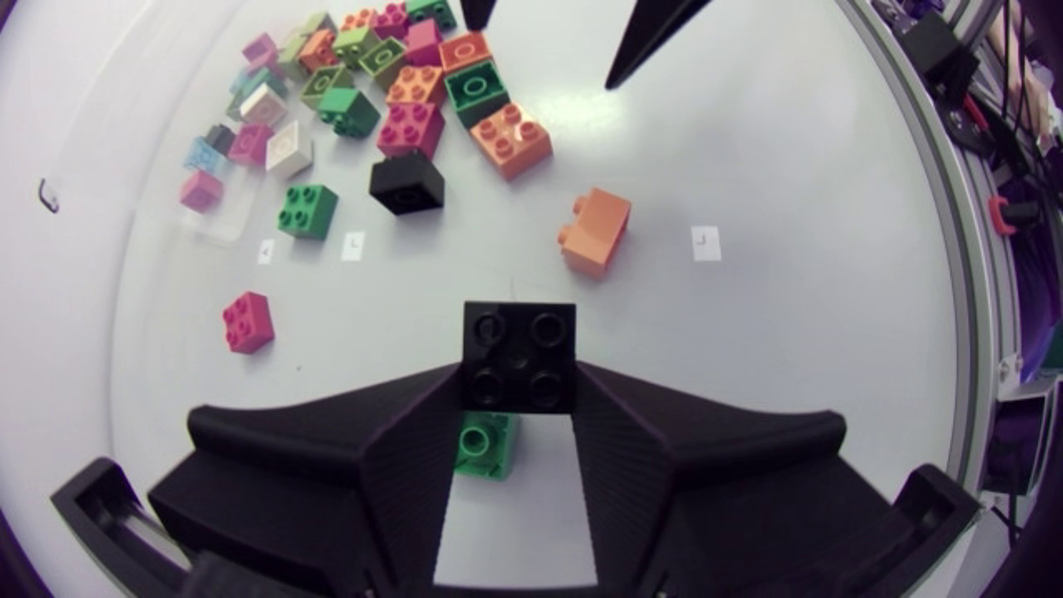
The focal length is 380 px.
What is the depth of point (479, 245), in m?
0.198
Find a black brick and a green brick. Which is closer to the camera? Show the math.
Black brick: at (519, 339), depth ≈ 10.8 cm
Green brick: at (484, 447), depth ≈ 15.2 cm
Comparison: 10.8 < 15.2
Closer to the camera: black brick
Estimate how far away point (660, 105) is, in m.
0.199
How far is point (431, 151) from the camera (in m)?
0.215
